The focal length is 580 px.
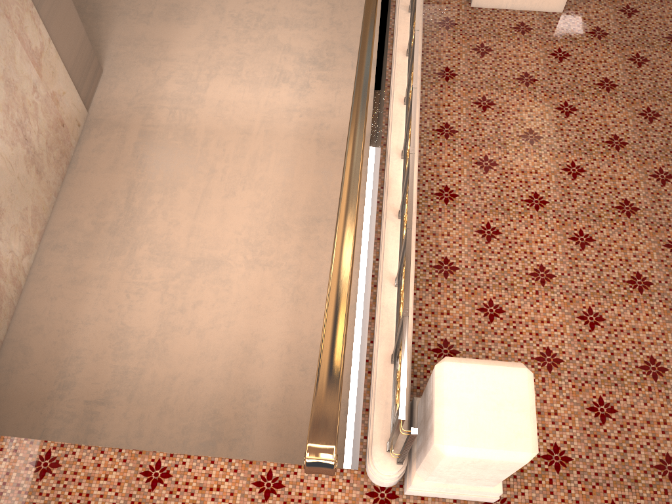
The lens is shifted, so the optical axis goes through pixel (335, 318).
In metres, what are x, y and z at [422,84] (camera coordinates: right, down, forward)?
(0.62, -1.66, 4.10)

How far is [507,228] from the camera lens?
3565 mm

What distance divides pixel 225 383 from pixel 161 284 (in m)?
1.49

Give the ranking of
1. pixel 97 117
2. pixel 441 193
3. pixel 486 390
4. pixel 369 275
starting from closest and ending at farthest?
pixel 486 390
pixel 441 193
pixel 369 275
pixel 97 117

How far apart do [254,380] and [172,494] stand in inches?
135

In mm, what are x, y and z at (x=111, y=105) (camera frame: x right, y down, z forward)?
(-3115, -2952, 8035)

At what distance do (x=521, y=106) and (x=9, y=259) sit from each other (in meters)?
5.56

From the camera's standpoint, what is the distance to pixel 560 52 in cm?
425

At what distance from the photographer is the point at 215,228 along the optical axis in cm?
714

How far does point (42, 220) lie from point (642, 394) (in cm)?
674

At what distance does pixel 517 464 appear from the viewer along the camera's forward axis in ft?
7.18

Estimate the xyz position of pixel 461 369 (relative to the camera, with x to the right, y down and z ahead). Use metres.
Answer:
(0.50, 0.20, 2.29)

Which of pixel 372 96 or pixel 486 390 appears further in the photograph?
pixel 372 96

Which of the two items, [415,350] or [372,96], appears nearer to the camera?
[415,350]

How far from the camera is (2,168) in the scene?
6.19 metres

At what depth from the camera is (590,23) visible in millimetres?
4395

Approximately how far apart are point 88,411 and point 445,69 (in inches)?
189

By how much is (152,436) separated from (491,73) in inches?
182

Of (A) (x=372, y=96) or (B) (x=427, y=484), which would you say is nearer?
(B) (x=427, y=484)

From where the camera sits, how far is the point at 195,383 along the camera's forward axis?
6256 millimetres

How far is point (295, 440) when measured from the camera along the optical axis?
599cm

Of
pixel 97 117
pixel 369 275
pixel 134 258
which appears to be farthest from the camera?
pixel 97 117

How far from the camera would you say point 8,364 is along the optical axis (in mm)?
6339
